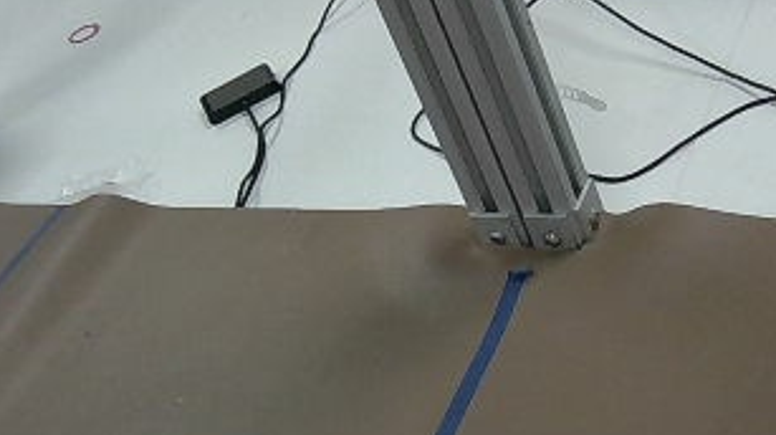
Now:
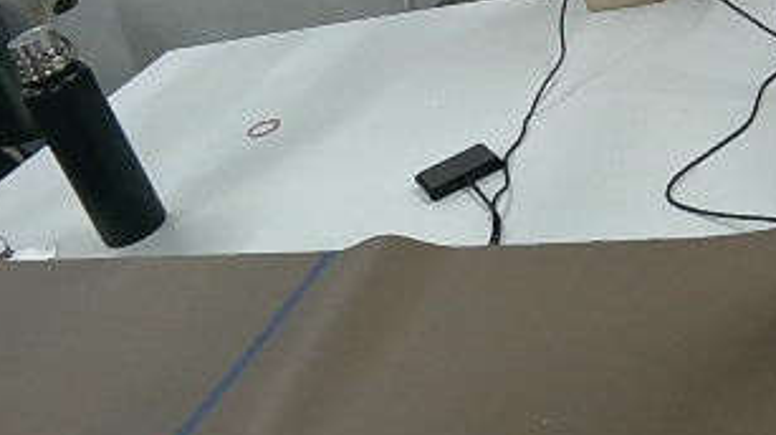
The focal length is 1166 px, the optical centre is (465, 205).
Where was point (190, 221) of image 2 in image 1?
[2, 136]
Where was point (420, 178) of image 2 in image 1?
[205, 99]
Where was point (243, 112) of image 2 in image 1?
[69, 15]
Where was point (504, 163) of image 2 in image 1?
[281, 85]
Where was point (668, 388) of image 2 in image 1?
[284, 372]
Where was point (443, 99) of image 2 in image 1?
[246, 9]
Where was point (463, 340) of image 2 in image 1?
[141, 310]
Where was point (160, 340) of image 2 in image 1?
out of view
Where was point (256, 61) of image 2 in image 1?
out of view
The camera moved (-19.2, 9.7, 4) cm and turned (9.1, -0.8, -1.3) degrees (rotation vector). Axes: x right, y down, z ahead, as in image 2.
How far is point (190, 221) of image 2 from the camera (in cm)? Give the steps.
Same point in image 1: (2, 136)
Lens distortion: small
With the camera's turn undone = (2, 136) rotated by (-9.1, 0.8, 1.3) degrees = (19, 311)
Disparity in x = 19 - 190 = -171 px
Pixels from centre = 19 - 465 = -446 px
Depth = (focal length * move right - pixels from centre * move ahead) / disparity = (1166 * (-19.2) - (-446) * 4) / (-171) = (-22387.2 - (-1784)) / (-171) = -20603.2 / (-171) = 120.5 cm
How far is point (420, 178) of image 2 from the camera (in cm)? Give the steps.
Same point in image 1: (205, 99)
Lens distortion: small
With the camera's turn undone = (205, 99) rotated by (-9.1, 0.8, 1.3) degrees = (223, 279)
Disparity in x = 223 - 420 = -197 px
Pixels from centre = 223 - 465 = -242 px
Depth = (focal length * move right - pixels from centre * move ahead) / disparity = (1166 * (-19.2) - (-242) * 4) / (-197) = (-22387.2 - (-968)) / (-197) = -21419.2 / (-197) = 108.7 cm
